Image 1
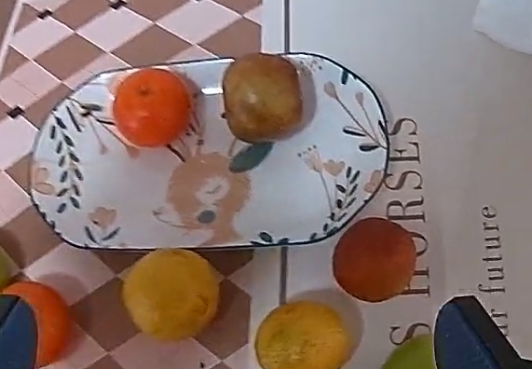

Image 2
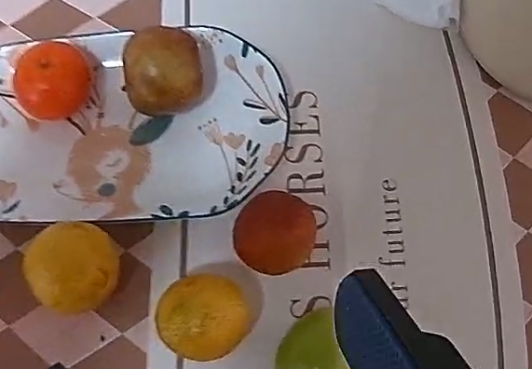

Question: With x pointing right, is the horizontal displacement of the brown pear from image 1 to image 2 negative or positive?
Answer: negative

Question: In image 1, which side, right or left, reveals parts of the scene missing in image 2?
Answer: left

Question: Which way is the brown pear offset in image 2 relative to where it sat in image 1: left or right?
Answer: left

